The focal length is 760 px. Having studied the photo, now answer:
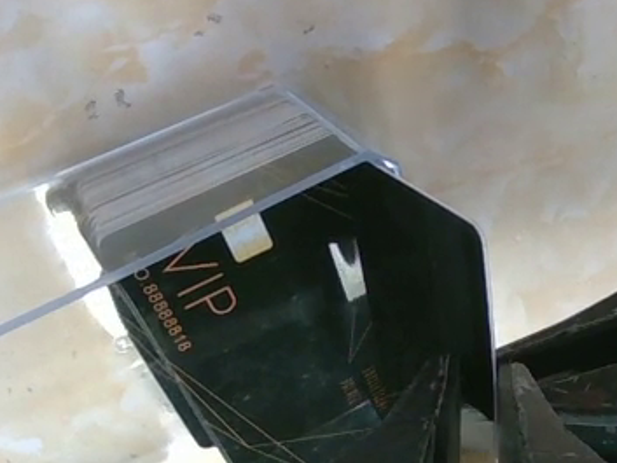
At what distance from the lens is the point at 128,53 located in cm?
18.6

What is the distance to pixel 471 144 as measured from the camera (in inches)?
8.52

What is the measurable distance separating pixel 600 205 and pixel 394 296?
0.347 ft

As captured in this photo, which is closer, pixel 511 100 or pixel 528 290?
pixel 511 100

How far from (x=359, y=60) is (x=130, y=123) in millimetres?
57

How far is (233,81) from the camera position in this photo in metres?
0.19

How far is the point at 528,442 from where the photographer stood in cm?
9.6

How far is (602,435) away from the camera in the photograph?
0.414 feet

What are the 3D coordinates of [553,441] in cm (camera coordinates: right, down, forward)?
(3.3, 2.9, 9.8)

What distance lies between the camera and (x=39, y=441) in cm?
21.9

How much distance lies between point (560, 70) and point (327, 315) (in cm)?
10.3

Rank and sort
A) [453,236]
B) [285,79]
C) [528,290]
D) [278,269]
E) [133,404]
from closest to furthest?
[453,236], [278,269], [285,79], [133,404], [528,290]

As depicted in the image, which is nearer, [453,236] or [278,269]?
[453,236]

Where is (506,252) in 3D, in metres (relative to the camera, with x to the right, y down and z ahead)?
(0.063, 0.006, 0.235)

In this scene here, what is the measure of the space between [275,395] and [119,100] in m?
0.08

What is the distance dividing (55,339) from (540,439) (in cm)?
14.5

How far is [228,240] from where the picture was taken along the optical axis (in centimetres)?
16.2

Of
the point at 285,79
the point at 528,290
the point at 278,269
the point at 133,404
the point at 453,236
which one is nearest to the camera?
the point at 453,236

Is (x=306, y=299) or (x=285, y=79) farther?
(x=285, y=79)

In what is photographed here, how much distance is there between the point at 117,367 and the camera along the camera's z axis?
216mm

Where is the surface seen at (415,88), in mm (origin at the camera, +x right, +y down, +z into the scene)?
(29, -39, 206)

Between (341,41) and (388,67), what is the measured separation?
0.01 metres

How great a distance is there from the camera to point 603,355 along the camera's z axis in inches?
6.04
